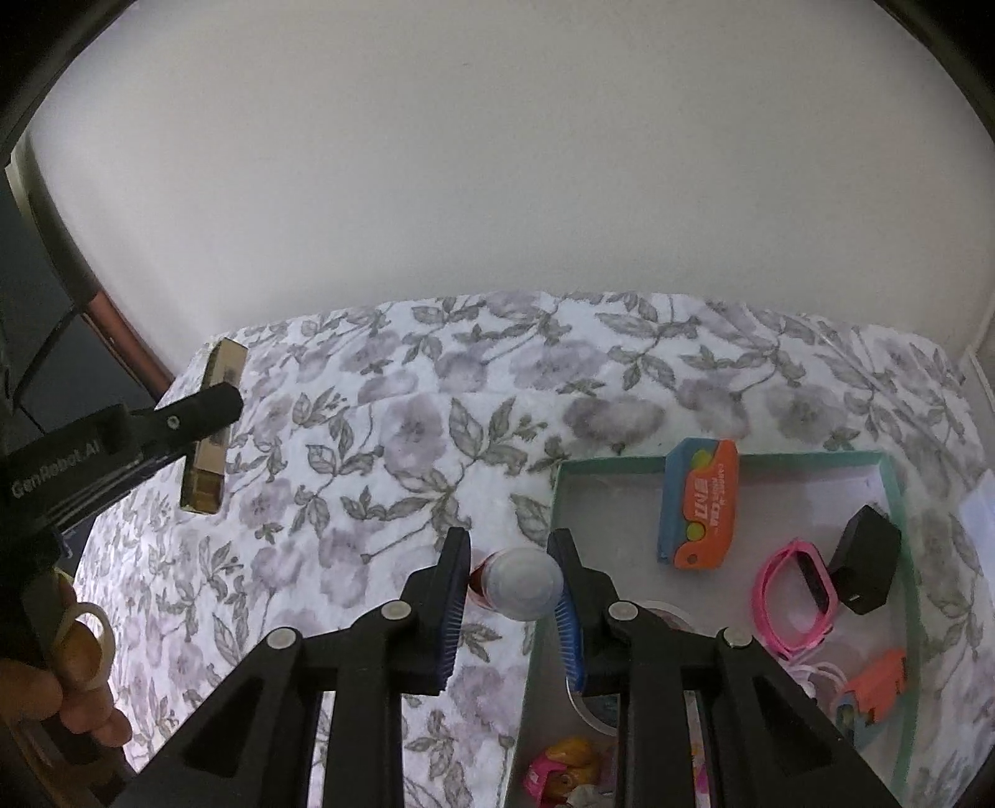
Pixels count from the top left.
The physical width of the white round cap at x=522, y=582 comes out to 0.02 m.
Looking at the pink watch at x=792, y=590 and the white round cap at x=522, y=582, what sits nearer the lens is the white round cap.
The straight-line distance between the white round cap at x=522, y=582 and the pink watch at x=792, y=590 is 0.18 m.
